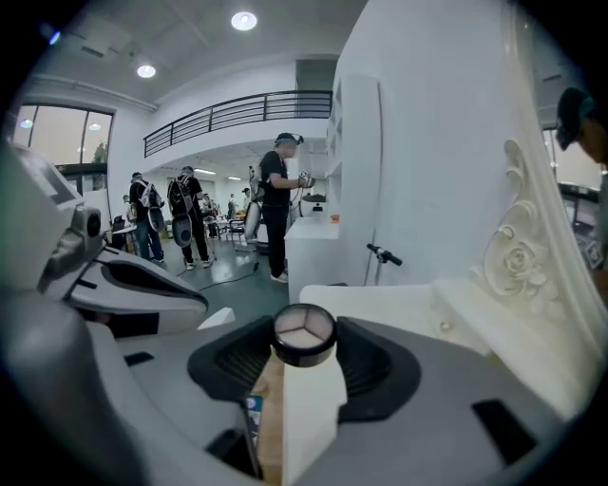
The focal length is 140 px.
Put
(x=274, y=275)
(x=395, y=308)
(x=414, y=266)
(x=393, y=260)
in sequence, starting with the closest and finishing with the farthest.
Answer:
(x=395, y=308) < (x=414, y=266) < (x=393, y=260) < (x=274, y=275)

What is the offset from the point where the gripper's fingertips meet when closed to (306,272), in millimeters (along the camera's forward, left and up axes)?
(922, -19, -139)

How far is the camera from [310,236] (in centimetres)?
97.6

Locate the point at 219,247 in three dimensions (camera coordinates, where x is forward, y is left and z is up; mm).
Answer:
(2933, 1891, -18)

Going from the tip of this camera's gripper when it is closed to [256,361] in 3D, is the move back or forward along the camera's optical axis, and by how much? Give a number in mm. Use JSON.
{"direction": "back", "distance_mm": 32}

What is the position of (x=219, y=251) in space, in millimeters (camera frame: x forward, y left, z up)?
(2719, 1753, -96)

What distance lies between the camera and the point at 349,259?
97.3 cm

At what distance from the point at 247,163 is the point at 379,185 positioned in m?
3.97

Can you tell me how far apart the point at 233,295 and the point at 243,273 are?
490 mm

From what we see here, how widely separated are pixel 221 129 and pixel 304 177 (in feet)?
10.25

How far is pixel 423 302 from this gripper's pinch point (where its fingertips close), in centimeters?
40.1

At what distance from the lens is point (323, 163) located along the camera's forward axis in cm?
355.0

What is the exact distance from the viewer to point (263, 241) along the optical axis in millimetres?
2524

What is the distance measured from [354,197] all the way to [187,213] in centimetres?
200.1

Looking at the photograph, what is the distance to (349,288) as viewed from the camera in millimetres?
402

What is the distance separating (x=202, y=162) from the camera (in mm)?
3467

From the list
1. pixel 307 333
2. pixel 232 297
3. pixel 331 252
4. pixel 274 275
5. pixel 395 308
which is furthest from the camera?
pixel 274 275

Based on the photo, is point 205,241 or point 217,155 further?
point 217,155

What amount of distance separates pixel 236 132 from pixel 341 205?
11.242ft

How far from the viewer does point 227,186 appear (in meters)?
3.83

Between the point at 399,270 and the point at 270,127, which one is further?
the point at 270,127

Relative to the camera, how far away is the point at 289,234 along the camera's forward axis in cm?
101.9

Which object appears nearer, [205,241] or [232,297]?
[232,297]

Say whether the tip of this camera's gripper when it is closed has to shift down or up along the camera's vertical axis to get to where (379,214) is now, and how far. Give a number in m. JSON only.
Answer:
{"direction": "up", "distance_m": 0.257}

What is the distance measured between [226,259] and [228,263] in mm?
169

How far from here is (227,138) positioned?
103.85 inches

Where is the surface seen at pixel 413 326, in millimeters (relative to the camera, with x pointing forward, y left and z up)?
(248, -240, -176)
